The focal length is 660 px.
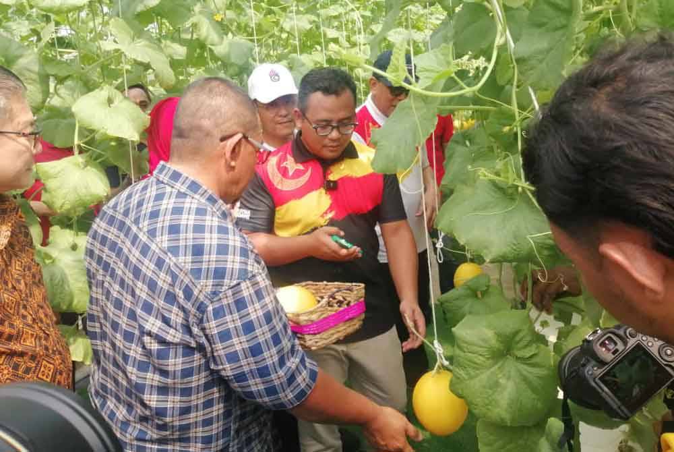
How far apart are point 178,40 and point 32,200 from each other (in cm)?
87

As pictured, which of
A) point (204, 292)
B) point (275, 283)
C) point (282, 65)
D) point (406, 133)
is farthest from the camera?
point (282, 65)

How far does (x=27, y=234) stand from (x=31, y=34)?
115 cm

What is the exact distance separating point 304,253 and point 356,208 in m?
0.24

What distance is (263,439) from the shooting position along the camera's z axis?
1.54 metres

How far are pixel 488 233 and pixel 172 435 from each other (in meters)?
0.77

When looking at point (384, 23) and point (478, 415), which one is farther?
point (384, 23)

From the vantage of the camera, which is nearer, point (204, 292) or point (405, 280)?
point (204, 292)

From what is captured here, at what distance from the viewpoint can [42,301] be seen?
64.6 inches

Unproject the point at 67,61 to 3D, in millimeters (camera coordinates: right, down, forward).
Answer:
(-903, -551, 2203)

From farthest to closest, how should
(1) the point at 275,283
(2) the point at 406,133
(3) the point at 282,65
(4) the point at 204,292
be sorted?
(3) the point at 282,65 → (1) the point at 275,283 → (2) the point at 406,133 → (4) the point at 204,292

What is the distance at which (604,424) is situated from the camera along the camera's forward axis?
139 cm

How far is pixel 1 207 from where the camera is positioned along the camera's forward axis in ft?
5.41

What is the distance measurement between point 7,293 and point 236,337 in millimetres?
623

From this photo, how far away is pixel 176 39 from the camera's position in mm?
2768

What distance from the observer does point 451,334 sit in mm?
3174

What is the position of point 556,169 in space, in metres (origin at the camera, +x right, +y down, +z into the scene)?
(0.23, -0.06, 0.68)

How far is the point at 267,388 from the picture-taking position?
128 cm

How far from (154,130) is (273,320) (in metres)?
1.13

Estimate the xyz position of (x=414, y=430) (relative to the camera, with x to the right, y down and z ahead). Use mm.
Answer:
(185, 489, 1571)

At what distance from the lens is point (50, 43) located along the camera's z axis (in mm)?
2584

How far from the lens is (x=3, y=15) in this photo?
235 cm

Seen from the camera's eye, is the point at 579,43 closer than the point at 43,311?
Yes
